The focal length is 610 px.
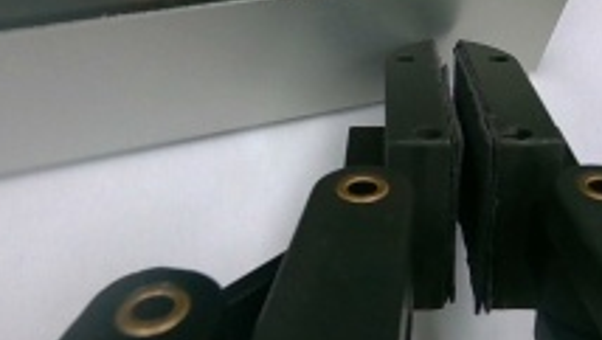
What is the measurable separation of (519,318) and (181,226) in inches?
2.24

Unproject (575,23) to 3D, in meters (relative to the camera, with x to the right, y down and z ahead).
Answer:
(0.058, -0.031, 0.120)

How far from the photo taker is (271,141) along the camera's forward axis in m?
0.10

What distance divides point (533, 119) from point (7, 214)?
7.9 centimetres

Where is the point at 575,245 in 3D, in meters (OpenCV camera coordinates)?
(0.028, 0.008, 0.060)

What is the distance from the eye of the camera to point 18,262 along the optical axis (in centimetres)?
9.9

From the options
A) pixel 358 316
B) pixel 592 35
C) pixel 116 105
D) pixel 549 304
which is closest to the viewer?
pixel 358 316

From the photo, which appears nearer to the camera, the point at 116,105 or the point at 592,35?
the point at 116,105

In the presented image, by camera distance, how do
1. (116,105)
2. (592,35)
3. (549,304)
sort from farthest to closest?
(592,35) > (116,105) > (549,304)

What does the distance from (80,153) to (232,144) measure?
0.02 metres

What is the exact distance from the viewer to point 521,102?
0.08 m

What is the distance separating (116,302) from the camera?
62 mm

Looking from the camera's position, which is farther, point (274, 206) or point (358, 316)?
point (274, 206)

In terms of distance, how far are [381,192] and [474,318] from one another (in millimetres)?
43

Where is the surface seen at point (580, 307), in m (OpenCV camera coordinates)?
(0.031, 0.015, 0.064)

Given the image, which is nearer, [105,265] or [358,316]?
[358,316]

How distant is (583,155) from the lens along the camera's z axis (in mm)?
103

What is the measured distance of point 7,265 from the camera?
0.325ft

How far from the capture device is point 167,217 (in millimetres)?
103

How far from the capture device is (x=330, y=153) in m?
0.10

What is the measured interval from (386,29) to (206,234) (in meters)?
0.04

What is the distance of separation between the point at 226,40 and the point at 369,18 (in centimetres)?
2.1

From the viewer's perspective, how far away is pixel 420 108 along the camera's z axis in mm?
81
